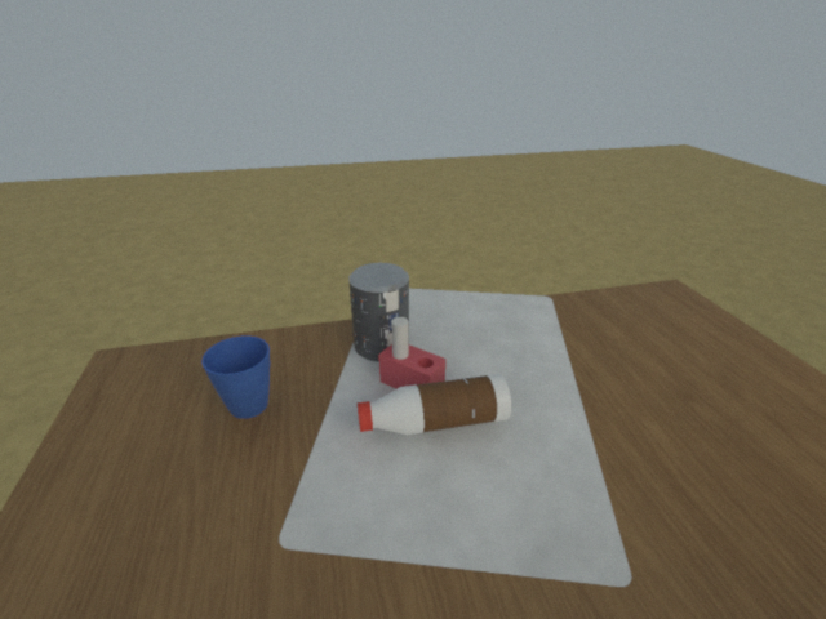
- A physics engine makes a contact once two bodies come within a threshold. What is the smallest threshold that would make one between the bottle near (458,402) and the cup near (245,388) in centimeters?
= 10
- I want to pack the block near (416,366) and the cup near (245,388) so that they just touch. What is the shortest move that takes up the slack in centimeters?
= 12
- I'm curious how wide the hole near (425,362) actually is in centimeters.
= 2
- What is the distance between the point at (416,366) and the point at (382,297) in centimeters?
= 9
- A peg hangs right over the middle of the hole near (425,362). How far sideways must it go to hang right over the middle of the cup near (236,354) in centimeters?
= 20
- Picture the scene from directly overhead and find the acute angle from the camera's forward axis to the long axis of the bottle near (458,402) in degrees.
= 78
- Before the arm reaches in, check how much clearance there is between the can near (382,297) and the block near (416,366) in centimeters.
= 1
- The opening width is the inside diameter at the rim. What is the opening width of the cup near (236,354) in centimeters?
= 6
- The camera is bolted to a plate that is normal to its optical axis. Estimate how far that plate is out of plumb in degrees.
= 32
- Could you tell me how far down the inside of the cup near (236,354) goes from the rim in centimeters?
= 7
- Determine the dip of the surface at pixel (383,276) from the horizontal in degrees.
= 0
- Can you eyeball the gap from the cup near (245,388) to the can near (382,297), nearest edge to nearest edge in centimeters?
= 11
